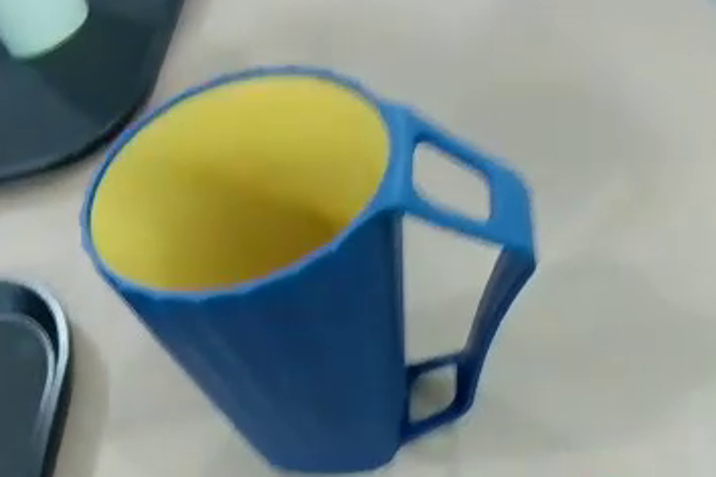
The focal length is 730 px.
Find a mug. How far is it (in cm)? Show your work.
Pixel: (239, 219)
Endpoints: (190, 91), (469, 406)
Size in the image = √((469 − 190)² + (406 − 91)²) = 421 px
Actual size ≈ 12.7 cm
Distance = focal length × actual size ÷ size in the image = 730 × 12.7 ÷ 421 = 22.0 cm
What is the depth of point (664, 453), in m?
0.225
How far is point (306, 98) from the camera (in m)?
0.188
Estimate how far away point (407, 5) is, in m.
0.407
